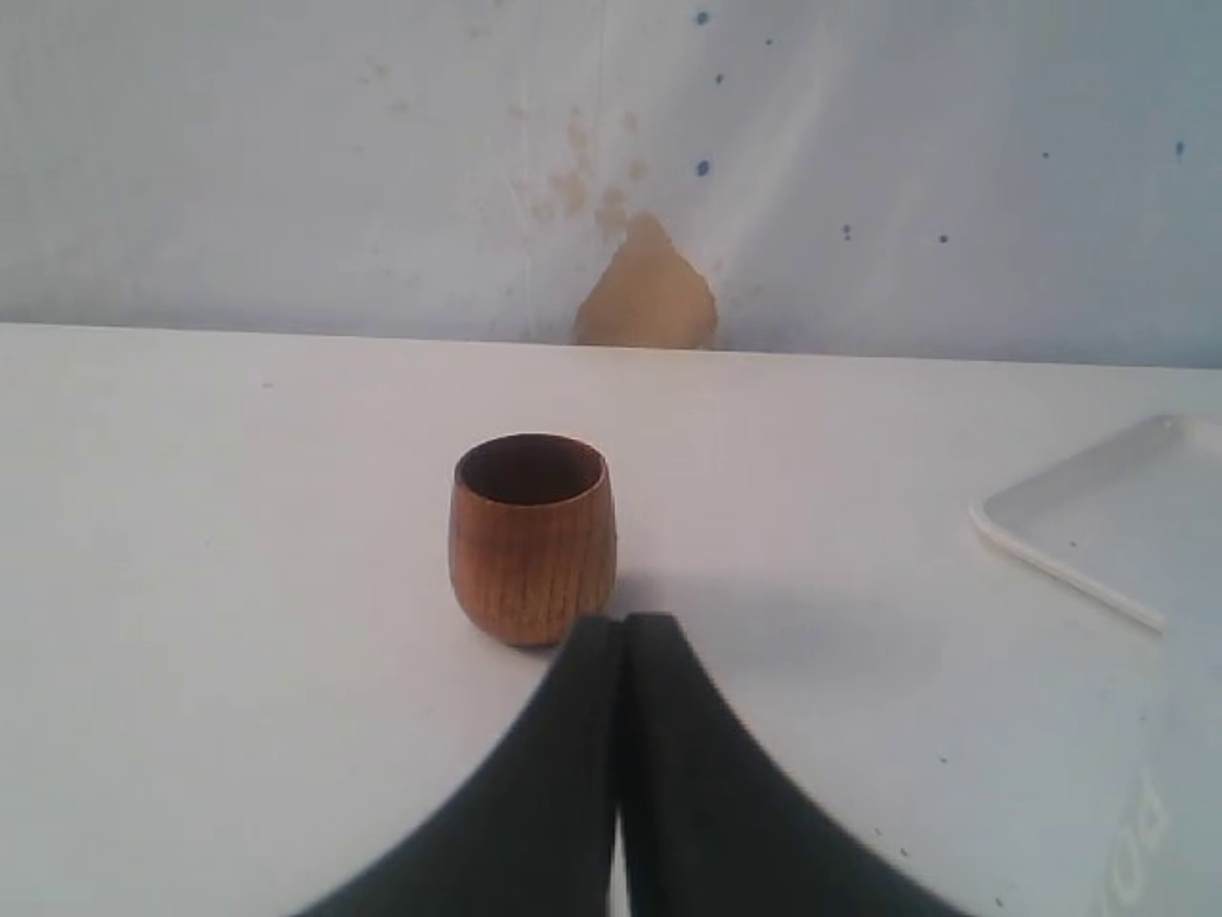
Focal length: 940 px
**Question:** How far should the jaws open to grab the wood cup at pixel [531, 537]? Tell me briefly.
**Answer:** 2.8 in, roughly.

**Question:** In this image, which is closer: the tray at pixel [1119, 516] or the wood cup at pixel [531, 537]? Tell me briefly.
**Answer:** The wood cup, I think.

